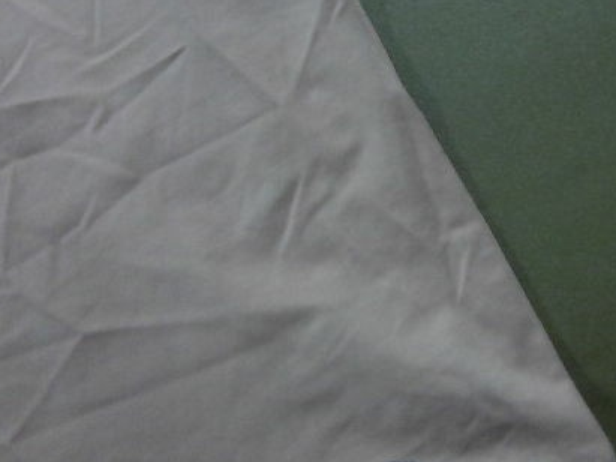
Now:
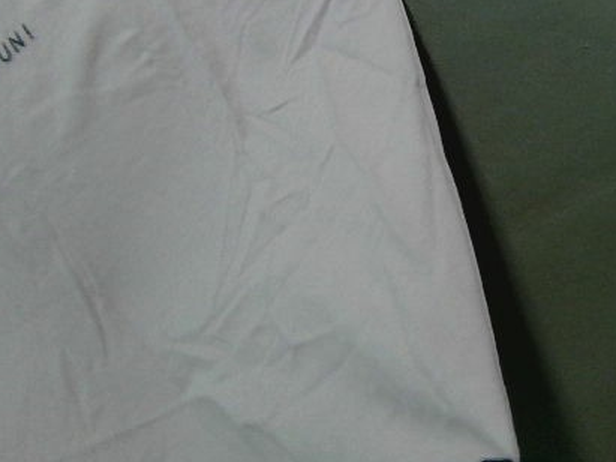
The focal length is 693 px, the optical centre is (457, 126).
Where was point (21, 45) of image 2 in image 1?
out of view
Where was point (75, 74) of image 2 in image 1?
out of view
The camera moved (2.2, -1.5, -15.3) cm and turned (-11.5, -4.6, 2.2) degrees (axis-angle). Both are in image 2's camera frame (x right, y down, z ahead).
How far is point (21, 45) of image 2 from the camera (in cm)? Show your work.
In image 1: out of view, so can't triangulate
Depth ≈ 36.8 cm
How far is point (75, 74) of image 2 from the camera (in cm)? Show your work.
In image 1: out of view, so can't triangulate
Depth ≈ 36.1 cm
